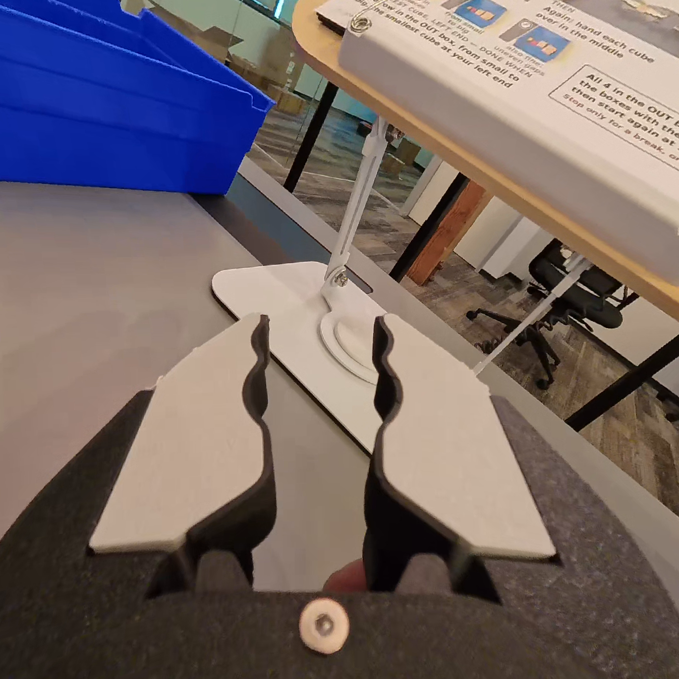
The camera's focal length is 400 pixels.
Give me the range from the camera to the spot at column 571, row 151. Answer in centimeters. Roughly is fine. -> 18 centimeters or so.
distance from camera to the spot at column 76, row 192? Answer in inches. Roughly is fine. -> Looks like 12 inches.
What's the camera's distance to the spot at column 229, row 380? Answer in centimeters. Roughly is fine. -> 9 centimeters from the camera.
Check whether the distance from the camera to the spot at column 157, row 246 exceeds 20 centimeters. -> Yes
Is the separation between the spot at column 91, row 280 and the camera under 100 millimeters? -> No
